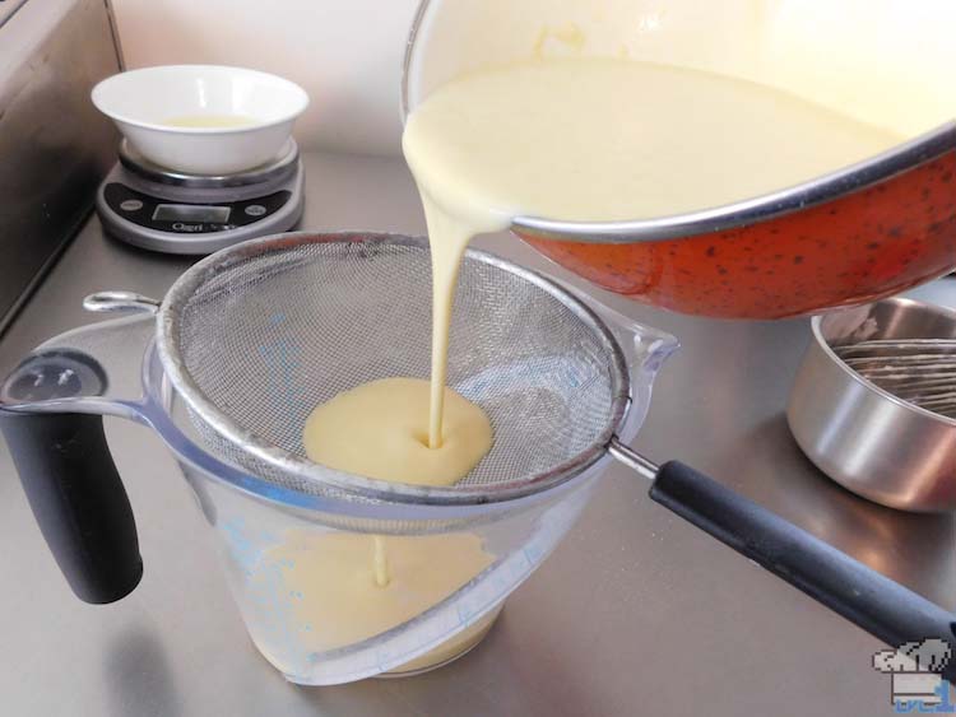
the white ceramic bowl seen at 209,106 vs the strainer metal rim seen at 358,480 bigger: the strainer metal rim
the white ceramic bowl seen at 209,106 vs the strainer metal rim seen at 358,480 nearer: the strainer metal rim
depth to the digital kitchen scale: 84 centimeters
